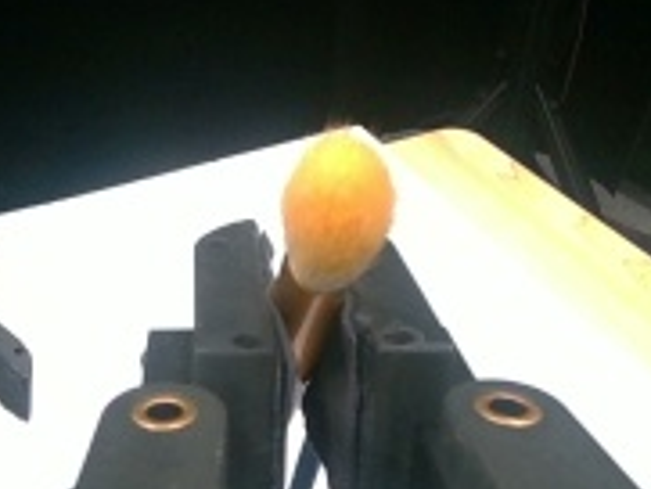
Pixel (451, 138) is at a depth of 66.0 cm.
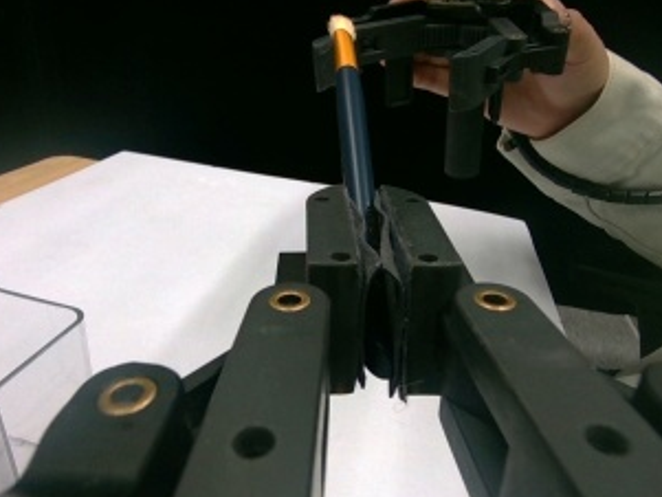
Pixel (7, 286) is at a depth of 33.2 cm.
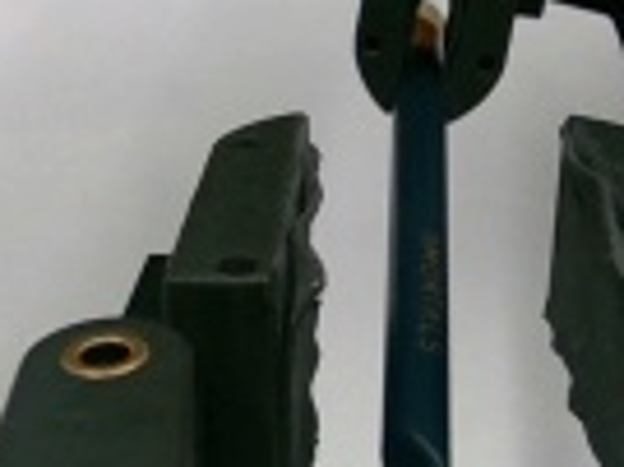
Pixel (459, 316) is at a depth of 30.6 cm.
